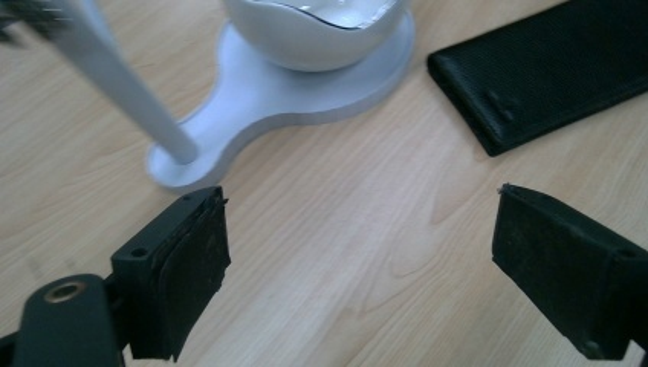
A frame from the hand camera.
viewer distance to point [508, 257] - 9.3 cm
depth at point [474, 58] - 24.5 cm
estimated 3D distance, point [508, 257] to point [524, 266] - 0.6 cm
